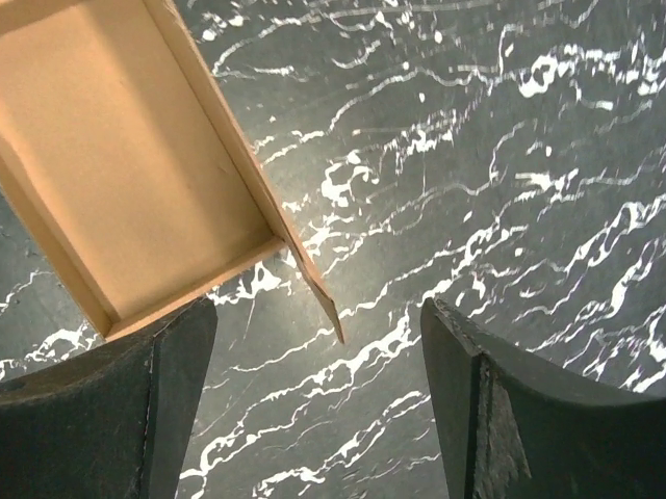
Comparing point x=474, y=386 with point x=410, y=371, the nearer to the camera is point x=474, y=386.
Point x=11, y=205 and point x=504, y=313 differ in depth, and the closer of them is point x=11, y=205.
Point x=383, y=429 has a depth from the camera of 14.6 inches.
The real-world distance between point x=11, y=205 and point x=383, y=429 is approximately 12.1 inches.
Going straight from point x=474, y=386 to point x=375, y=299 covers 10.4 inches.
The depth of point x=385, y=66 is 13.5 inches.
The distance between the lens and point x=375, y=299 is 14.1 inches.
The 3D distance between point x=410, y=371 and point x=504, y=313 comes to 3.9 inches.
